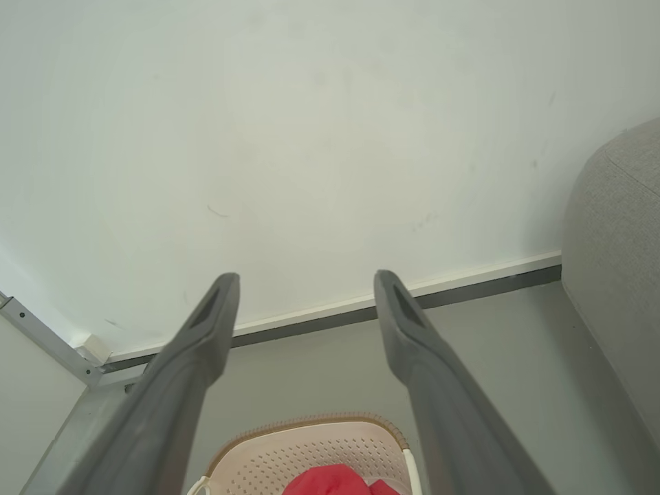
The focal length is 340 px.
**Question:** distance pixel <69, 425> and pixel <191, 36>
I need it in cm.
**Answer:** 84.5

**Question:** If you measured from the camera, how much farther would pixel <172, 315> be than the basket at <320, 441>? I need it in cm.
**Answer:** 31.0

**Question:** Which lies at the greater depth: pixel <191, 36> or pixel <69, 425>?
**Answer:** pixel <69, 425>

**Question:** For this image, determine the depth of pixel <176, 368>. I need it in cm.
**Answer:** 7.9

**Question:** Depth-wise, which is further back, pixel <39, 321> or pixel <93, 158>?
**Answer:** pixel <39, 321>

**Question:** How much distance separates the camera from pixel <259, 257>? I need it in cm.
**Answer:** 66.5

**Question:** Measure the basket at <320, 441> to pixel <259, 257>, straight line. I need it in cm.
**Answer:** 34.3

